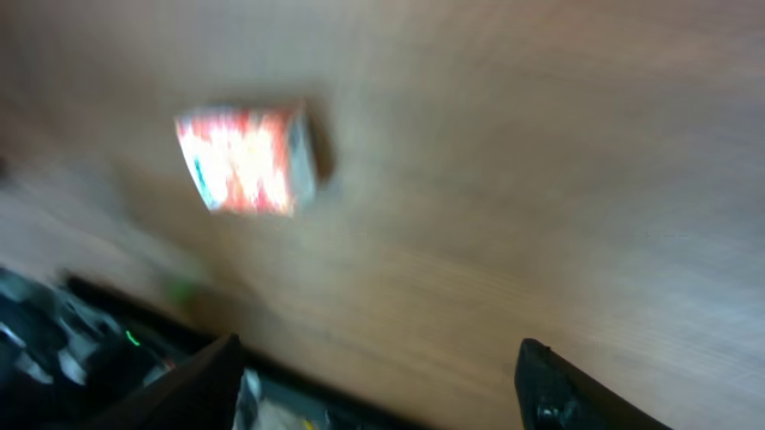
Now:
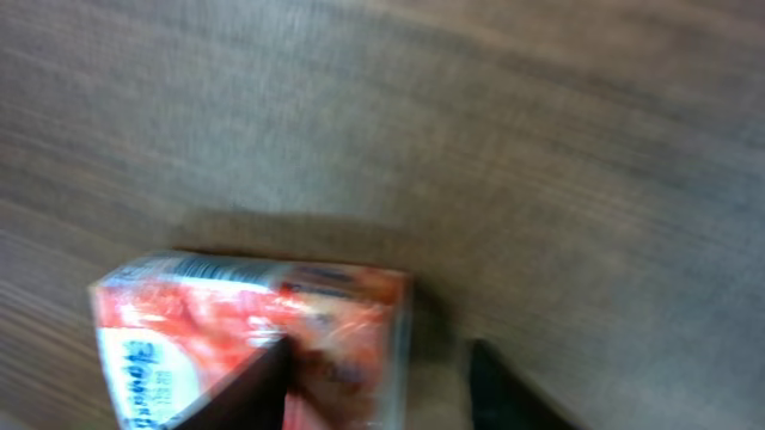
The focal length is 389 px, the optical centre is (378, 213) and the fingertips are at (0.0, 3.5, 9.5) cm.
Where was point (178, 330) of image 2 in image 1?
[208, 137]
